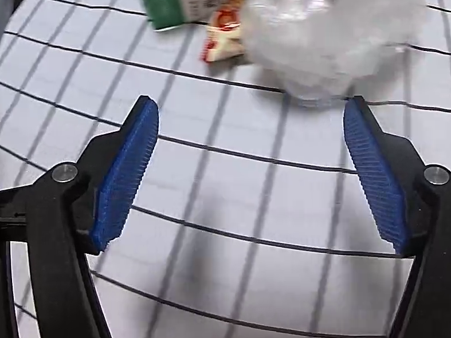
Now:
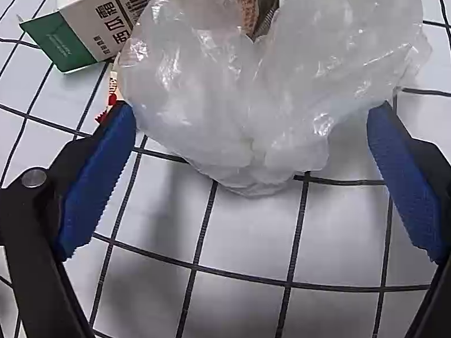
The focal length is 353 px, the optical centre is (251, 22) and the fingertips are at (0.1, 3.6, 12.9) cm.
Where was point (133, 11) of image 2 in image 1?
out of view
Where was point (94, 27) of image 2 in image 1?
out of view
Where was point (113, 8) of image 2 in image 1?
out of view
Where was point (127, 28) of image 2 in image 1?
out of view
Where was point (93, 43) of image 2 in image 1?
[188, 6]
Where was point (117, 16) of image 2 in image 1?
out of view
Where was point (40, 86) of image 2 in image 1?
[135, 40]
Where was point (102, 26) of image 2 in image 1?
out of view
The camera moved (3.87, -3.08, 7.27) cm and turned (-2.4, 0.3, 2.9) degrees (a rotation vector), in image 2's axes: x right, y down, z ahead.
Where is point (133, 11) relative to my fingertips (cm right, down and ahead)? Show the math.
Match in image 1: out of view, so can't triangulate
Depth ≈ 17.4 cm
Right of the camera ≈ -6.0 cm
Down from the camera ≈ -0.6 cm
Offset = (right, down, depth) - fingertips = (-6.0, -0.6, 17.4) - (0.1, 3.6, 12.9) = (-6.1, -4.2, 4.5) cm
Would the fingertips close on that exact spot? no
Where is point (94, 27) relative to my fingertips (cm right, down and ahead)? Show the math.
Match in image 1: out of view, so can't triangulate
Depth ≈ 16.9 cm
Right of the camera ≈ -8.1 cm
Down from the camera ≈ 0.2 cm
Offset = (right, down, depth) - fingertips = (-8.1, 0.2, 16.9) - (0.1, 3.6, 12.9) = (-8.2, -3.4, 4.0) cm
Would the fingertips close on that exact spot? no
